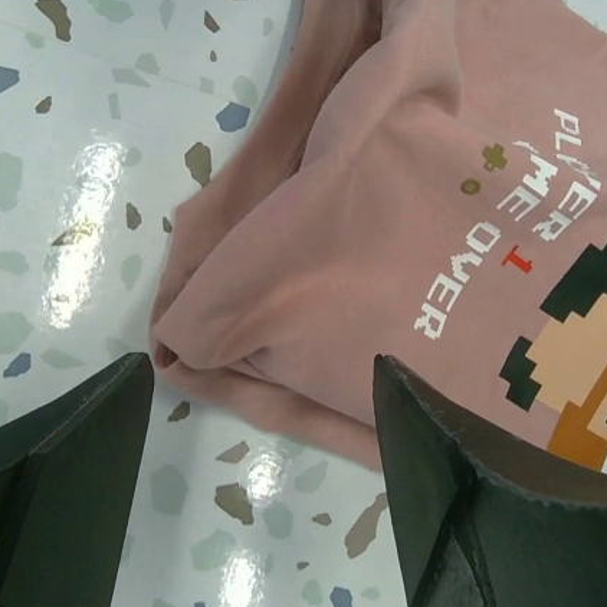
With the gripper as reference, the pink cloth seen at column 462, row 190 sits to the right.
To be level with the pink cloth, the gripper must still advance eighty-seven millimetres.
